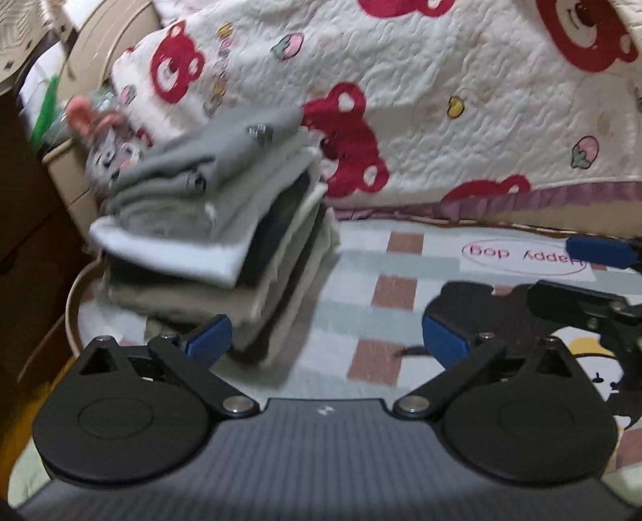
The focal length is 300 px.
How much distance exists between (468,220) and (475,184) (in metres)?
0.086

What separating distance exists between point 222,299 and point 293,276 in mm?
153

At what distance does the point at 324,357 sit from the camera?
41.4 cm

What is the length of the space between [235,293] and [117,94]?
2.931 feet

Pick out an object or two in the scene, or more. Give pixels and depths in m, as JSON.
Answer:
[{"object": "plush rabbit", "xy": [108, 140], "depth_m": 0.601}, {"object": "checked sheet", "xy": [393, 288], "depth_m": 0.495}]

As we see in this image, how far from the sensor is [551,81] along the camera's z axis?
35.5 cm

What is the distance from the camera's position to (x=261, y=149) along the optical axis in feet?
1.038

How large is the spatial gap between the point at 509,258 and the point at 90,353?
59.8 centimetres

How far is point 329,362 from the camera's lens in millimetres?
407

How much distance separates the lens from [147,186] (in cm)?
27.4

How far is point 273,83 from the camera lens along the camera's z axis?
0.573 metres

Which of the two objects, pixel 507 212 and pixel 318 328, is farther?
pixel 507 212

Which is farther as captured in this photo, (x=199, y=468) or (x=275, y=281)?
(x=275, y=281)

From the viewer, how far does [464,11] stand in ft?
1.172

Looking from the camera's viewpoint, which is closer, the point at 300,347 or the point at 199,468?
the point at 199,468

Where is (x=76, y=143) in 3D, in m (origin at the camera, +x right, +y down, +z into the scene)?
(-0.706, -0.300, 0.599)

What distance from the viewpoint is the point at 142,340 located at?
485mm

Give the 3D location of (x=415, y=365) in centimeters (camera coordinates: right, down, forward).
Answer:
(12.2, 15.9, 37.5)
